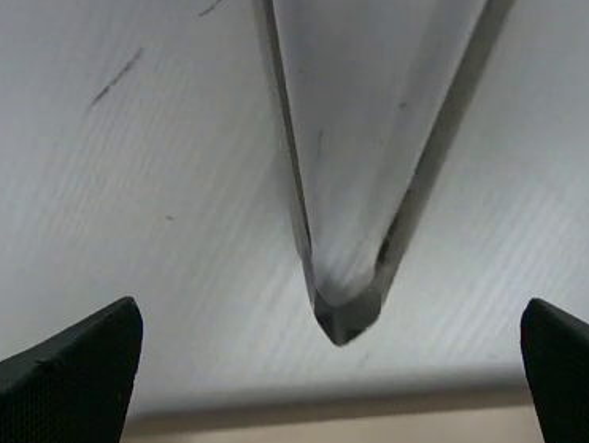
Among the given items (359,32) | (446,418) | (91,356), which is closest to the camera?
(91,356)

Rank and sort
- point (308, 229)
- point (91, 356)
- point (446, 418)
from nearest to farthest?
point (91, 356), point (308, 229), point (446, 418)

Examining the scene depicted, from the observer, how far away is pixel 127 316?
0.468 feet

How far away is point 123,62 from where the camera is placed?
0.196 metres

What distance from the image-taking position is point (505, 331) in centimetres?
21.8

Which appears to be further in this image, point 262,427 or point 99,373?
point 262,427

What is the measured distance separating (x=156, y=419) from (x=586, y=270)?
0.549 ft

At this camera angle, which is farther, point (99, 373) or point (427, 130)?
point (427, 130)

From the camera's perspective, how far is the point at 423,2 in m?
0.185

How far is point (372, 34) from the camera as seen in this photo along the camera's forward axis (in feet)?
0.619

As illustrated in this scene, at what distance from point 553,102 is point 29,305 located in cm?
19.0

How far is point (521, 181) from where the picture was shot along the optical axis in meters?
0.200

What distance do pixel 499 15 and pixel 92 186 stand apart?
0.139m

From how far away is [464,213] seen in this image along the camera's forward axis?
205mm

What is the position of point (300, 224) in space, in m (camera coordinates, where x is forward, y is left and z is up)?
(0.210, -0.002, -0.001)

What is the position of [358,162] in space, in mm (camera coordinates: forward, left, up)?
(202, -21, 19)

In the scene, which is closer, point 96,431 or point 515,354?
point 96,431

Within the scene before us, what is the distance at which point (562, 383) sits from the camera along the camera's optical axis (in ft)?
0.395

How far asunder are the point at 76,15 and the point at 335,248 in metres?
0.108

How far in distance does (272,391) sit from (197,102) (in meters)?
0.108

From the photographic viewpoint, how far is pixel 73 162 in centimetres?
20.8

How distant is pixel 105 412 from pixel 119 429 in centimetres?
1.1

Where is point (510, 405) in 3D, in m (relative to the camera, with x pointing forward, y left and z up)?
(0.225, -0.081, -0.069)
